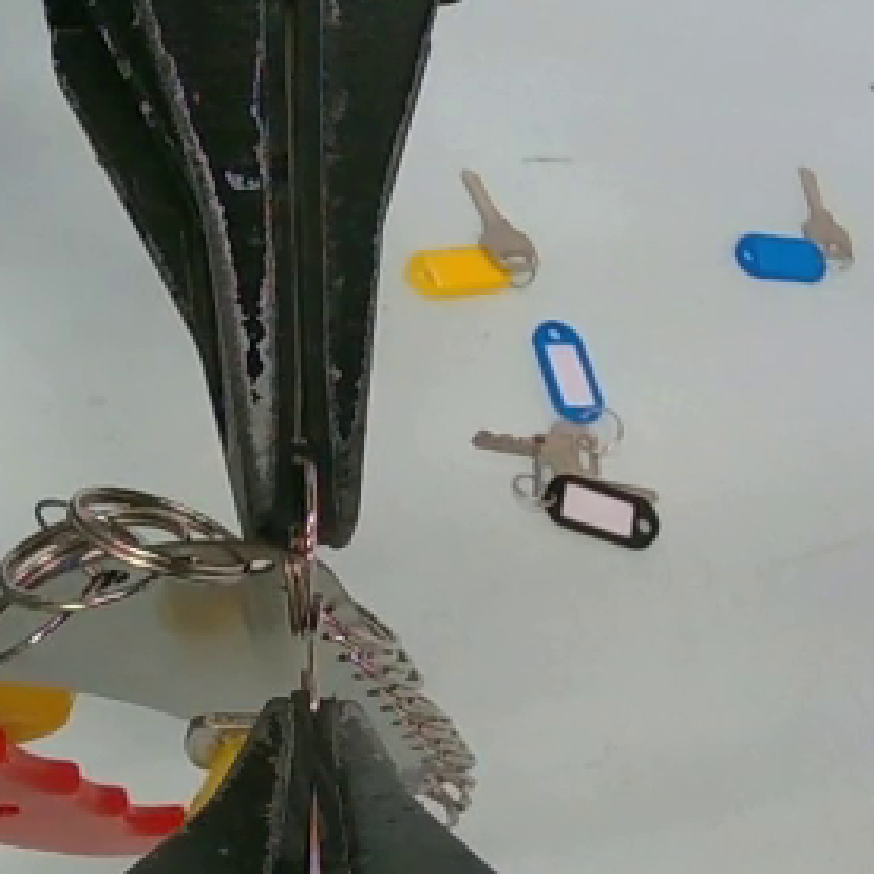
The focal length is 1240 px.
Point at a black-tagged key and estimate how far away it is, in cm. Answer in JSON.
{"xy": [609, 511], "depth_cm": 47.6}
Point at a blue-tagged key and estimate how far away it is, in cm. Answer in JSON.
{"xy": [558, 349], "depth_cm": 50.4}
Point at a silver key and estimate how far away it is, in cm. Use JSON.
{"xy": [511, 248], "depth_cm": 51.9}
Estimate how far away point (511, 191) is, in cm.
53.2
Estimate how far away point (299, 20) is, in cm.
12.5
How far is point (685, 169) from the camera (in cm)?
57.1
